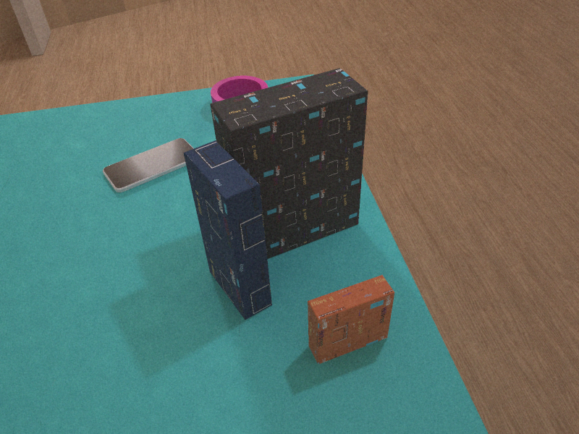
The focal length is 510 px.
### Distance between the spot at (537, 321) and the spot at (201, 27) please
In cm, please. Just the number.
216

### Measure the box located at (231, 226) to the phone located at (147, 165), straight line. In cm, please. Just the number.
36

### which one is more distant the phone located at (147, 165) or the box located at (231, 226)
phone

### How far away from the viewer does the spot at (517, 283) sit? In cm, please. Just the number.
137

### Report the depth value at the spot at (205, 293). In cm, please. Just the number.
62

### Distance from camera: which is greater, the spot at (312, 364) or the spot at (537, 321)?
spot at (537, 321)

### So how far is the spot at (517, 283) from the spot at (297, 221)? In cm, please. Just the number.
97

